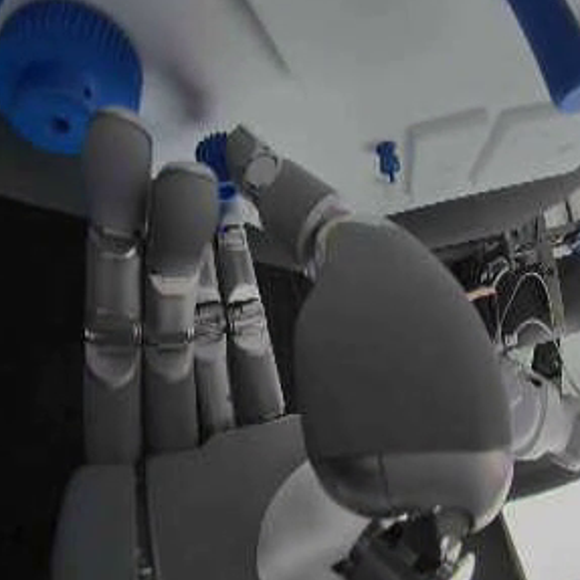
Q: If I drew a straight line from point (152,43) to the blue gear at (63,75), how long would it be, in centimetres? Reply in plain English.
A: Just about 3.3 cm.
Q: What is the depth value of the blue gear at (63,75), in centimetres? Reply in plain English.
A: Close to 5.4 cm.
Q: How far back from the lens is point (372,182), in centimetres? Reply in plain English.
A: It's about 21.7 cm away.
Q: Could you work out the distance between point (251,110) and point (314,63), in centimetres? Reply in plain English.
A: Roughly 3.9 cm.
Q: Which sits in front relative to the camera, point (314,63) or point (433,140)? Reply in plain English.
A: The closer one is point (314,63).
Q: Estimate depth: point (112,11). Give it in centimetres. Reply in plain English.
A: About 5.6 cm.
